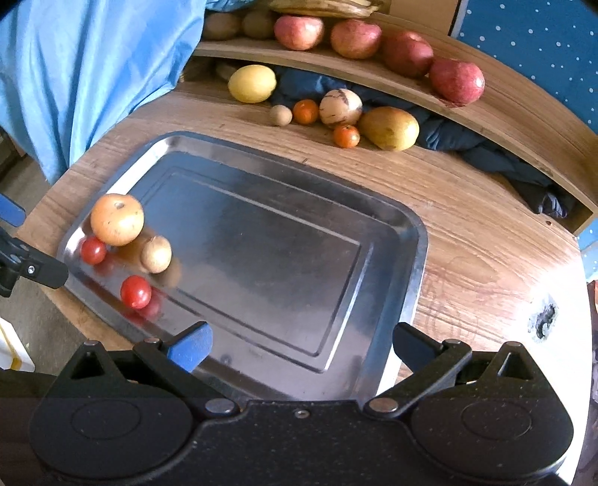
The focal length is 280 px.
How far into the scene is point (262, 298), counting from the camera? -> Roughly 19.6 centimeters.
Say the depth of point (439, 145). -> Roughly 30.3 centimeters.
Would point (423, 338) be more than 7 centimeters from the camera in this shot? True or false? -> True.
Point (376, 282) vs point (519, 202), which is nearer the lens? -> Point (376, 282).
What's the range from the camera to point (502, 307)? -> Roughly 20.4 centimeters.
Checking: how far is point (151, 308) from my camera right now? -> Roughly 18.2 centimeters.
